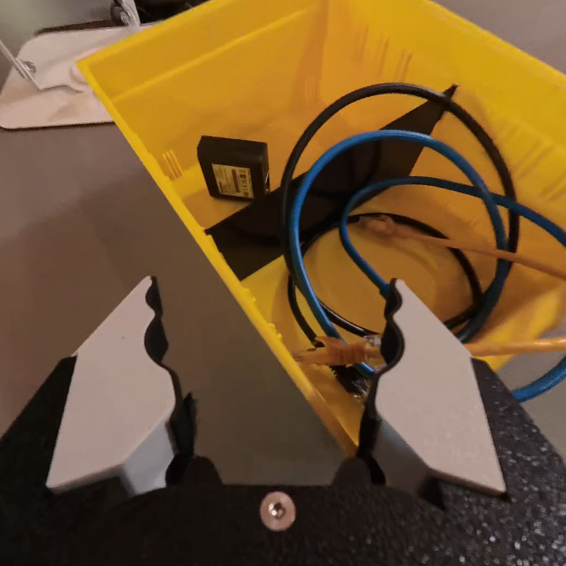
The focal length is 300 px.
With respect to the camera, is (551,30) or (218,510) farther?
(551,30)

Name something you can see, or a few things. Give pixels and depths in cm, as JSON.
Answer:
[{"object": "black divider", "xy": [400, 156], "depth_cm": 23.8}, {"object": "small black box", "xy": [234, 171], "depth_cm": 24.1}, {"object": "yellow bin", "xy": [303, 56], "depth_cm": 27.8}, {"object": "grey table", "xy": [33, 256], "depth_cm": 25.6}]

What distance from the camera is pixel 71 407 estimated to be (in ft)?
0.22

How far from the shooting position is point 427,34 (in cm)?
21.6

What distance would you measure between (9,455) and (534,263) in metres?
0.25

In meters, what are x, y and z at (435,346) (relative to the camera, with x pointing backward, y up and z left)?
(-0.088, -0.019, -0.045)

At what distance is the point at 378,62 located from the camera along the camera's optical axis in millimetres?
252

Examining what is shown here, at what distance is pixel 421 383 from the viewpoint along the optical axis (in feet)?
0.25

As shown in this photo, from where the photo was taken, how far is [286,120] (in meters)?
0.31

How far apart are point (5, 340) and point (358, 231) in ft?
0.97

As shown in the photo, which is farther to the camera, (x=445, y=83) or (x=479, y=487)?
(x=445, y=83)

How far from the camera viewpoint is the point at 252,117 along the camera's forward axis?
0.951 ft

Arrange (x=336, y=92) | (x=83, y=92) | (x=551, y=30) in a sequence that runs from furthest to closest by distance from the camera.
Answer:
(x=551, y=30)
(x=83, y=92)
(x=336, y=92)

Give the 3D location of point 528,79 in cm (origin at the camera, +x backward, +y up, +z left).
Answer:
(-18.5, 11.5, -14.0)

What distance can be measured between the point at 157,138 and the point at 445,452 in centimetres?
28.2

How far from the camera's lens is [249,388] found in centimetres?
20.5

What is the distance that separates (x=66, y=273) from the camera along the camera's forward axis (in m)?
0.25

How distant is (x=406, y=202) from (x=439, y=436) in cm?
23.9
